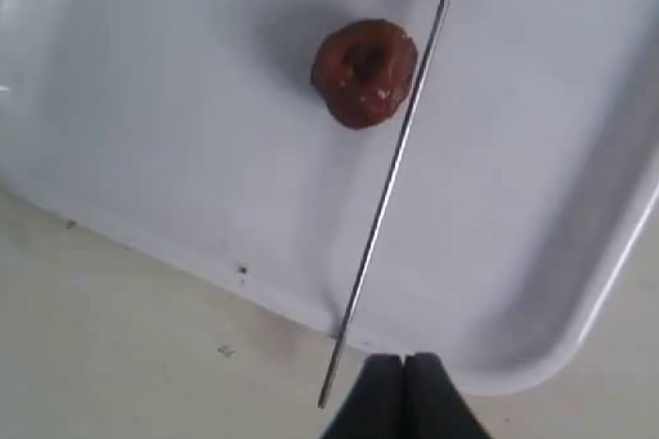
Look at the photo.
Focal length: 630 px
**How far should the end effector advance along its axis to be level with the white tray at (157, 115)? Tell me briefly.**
Roughly 8.9cm.

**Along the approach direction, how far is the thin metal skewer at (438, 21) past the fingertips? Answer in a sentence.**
It's 8.3cm.

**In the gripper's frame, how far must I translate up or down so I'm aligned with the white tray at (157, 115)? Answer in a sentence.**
Go 3.8cm up.

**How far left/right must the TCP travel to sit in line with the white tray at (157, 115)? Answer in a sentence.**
It comes to 7.2cm to the left.

